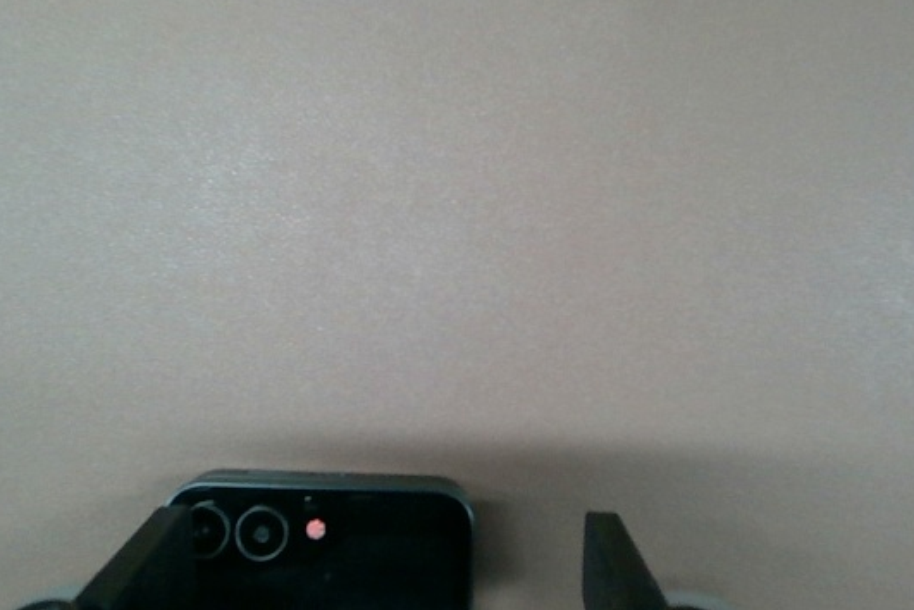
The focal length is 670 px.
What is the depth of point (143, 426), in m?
0.167
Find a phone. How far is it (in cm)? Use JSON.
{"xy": [336, 576], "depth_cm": 14.8}
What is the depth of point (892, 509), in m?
0.170
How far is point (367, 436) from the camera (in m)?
0.168
